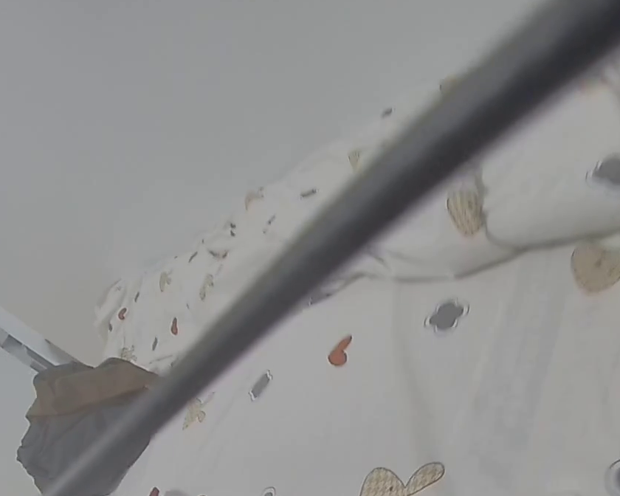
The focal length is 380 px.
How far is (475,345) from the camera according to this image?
293 mm

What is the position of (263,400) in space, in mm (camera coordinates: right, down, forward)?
(-65, 188, 470)

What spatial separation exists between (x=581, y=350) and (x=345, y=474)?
8.66 inches

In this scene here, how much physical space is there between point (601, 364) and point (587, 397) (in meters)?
0.03

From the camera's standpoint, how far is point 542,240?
31.1 centimetres

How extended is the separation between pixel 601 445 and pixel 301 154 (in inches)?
38.84

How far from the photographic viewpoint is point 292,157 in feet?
3.51

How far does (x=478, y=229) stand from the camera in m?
0.33

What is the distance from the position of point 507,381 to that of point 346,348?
0.21 m

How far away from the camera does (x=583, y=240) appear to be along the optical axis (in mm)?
292

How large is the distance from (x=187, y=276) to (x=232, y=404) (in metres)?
0.51

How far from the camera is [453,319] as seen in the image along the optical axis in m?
0.34

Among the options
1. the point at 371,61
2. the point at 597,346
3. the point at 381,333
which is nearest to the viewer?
the point at 597,346

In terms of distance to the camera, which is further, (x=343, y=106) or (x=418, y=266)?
(x=343, y=106)

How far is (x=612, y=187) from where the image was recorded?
25.1 centimetres

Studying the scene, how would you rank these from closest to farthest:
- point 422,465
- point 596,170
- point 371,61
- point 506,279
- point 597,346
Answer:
point 597,346, point 422,465, point 596,170, point 506,279, point 371,61

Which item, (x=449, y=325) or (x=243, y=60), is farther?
(x=243, y=60)

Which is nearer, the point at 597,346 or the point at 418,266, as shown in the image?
the point at 597,346

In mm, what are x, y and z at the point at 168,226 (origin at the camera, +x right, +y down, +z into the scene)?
(-470, -83, 1327)

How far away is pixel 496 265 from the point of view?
350 millimetres

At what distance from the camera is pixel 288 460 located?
1.157ft

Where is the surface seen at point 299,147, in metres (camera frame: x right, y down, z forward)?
(-0.033, -0.261, 1.050)

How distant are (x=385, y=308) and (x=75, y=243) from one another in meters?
1.48
